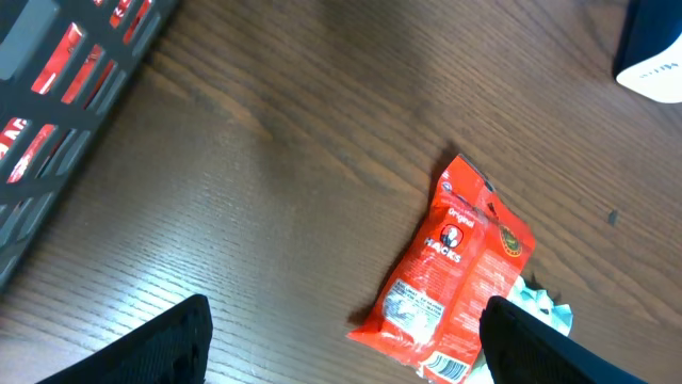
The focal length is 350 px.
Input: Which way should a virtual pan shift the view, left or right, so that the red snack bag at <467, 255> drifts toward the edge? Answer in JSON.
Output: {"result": "left"}
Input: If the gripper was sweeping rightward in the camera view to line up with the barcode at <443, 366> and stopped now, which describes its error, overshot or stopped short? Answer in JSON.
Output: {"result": "stopped short"}
